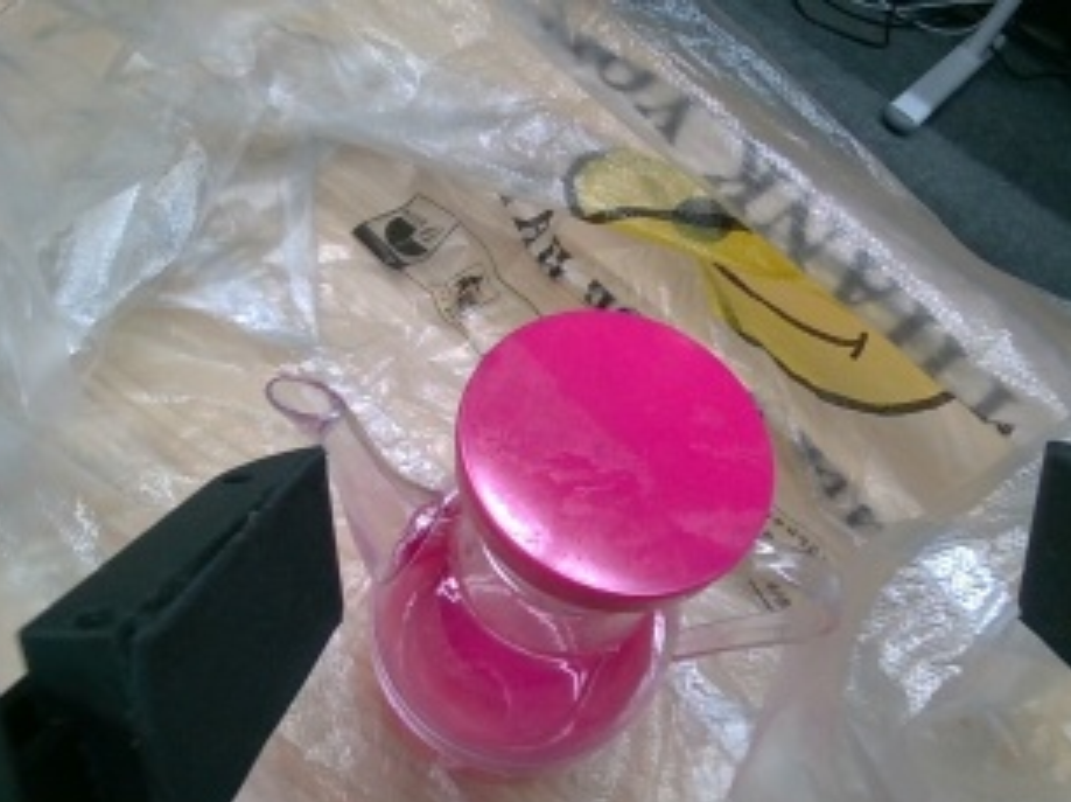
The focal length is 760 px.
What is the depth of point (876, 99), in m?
1.492
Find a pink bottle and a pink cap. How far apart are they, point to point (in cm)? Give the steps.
Pink bottle: pixel (540, 565), depth ≈ 8.9 cm
Pink cap: pixel (610, 439), depth ≈ 9.9 cm
Difference across the image ≈ 1.7 cm
Depth difference = 9.9 - 8.9 = 1.0 cm
Total distance = √(difference across the image² + depth difference²) = √(1.7² + 1.0²) = 2.0 cm
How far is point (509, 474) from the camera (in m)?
0.093
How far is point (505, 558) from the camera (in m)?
0.094
